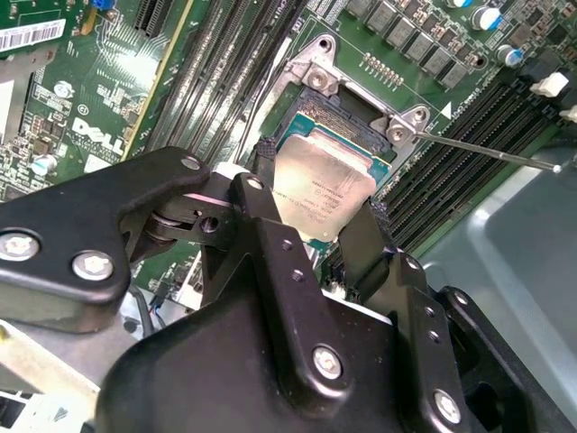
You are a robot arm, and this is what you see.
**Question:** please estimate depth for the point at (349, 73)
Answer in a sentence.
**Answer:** It's about 0.161 m away.

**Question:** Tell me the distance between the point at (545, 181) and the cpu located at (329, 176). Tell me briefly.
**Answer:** Looks like 0.114 m.

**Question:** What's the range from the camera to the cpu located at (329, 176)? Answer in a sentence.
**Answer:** The depth is 0.144 m.

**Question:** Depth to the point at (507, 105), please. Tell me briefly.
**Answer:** Around 0.161 m.

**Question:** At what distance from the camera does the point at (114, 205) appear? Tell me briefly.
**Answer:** Somewhere near 0.076 m.

